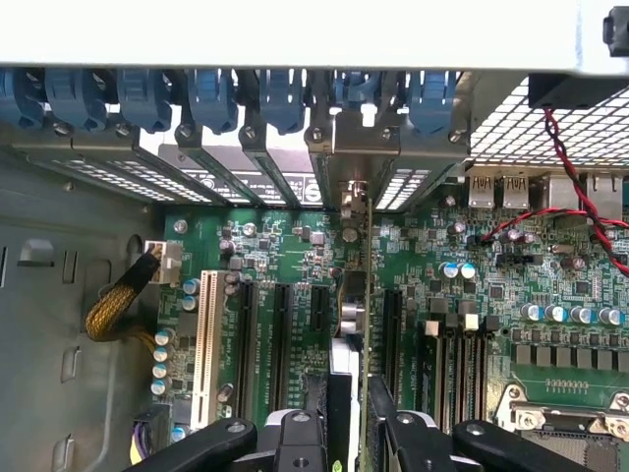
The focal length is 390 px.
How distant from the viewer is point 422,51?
0.07m

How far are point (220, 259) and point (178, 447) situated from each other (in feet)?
0.47

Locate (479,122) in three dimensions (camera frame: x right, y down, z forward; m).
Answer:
(0.058, -0.042, 0.135)

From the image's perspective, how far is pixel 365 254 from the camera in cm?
21.7

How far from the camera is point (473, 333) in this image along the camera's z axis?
200 millimetres

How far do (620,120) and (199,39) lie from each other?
0.14 m

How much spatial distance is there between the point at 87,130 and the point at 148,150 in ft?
0.06

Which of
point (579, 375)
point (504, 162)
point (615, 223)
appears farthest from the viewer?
point (579, 375)

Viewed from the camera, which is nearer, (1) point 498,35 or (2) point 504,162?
(1) point 498,35

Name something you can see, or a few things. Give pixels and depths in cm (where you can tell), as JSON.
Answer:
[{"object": "green motherboard", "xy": [550, 285], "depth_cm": 21.3}, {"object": "gpu", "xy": [366, 296]}, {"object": "red-black cable", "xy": [580, 197]}]

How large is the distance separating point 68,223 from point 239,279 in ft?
0.30

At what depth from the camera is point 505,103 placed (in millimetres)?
122

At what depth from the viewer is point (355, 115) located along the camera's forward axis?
115mm

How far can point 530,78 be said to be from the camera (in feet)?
0.31

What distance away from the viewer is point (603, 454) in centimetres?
20.2

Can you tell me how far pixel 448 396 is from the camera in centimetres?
21.0

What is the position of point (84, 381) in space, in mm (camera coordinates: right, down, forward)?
(-105, 64, 175)

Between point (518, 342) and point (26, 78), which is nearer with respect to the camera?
point (26, 78)
